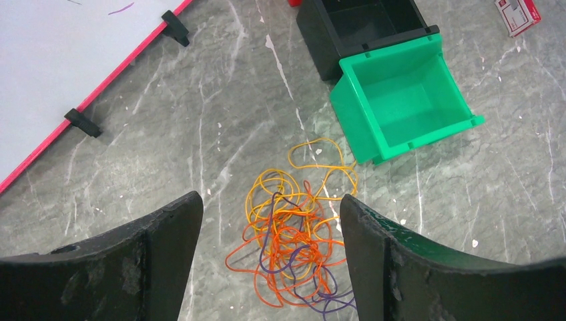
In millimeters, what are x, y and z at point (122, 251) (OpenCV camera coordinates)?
(-42, 23, 75)

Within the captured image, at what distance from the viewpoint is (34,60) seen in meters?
0.274

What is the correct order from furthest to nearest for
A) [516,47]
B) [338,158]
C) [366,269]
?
[516,47], [338,158], [366,269]

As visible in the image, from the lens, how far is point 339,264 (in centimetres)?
34.5

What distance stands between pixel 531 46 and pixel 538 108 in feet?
0.371

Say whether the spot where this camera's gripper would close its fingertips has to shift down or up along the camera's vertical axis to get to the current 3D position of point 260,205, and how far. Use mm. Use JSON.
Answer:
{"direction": "down", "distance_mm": 34}

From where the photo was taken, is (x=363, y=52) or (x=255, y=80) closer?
(x=363, y=52)

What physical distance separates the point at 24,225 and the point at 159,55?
0.239 metres

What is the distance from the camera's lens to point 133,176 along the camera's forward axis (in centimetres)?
32.6

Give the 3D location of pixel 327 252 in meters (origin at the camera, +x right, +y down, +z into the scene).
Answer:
(0.054, 0.108, 0.346)

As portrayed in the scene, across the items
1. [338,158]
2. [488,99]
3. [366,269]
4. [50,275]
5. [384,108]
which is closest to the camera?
[50,275]

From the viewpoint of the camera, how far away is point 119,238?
8.4 centimetres

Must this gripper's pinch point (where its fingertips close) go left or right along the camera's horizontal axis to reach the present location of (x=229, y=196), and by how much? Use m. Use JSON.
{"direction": "left", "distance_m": 0.056}

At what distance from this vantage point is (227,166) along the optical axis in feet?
1.138

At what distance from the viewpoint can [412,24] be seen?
1.322ft

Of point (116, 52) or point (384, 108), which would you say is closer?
point (116, 52)

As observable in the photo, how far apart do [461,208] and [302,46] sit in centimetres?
31.1

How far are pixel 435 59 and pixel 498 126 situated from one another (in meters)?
0.152

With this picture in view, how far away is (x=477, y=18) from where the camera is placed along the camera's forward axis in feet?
1.543

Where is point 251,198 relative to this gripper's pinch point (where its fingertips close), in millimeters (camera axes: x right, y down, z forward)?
(-30, 26, 194)

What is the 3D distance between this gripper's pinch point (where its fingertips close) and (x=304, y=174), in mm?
215

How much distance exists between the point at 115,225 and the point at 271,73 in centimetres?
26.0

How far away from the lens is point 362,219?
0.354ft

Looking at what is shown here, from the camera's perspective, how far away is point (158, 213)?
108mm

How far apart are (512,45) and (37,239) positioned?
0.712 meters

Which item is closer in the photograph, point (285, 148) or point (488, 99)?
point (285, 148)

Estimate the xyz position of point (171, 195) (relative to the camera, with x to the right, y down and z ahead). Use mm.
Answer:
(-127, 38, 329)
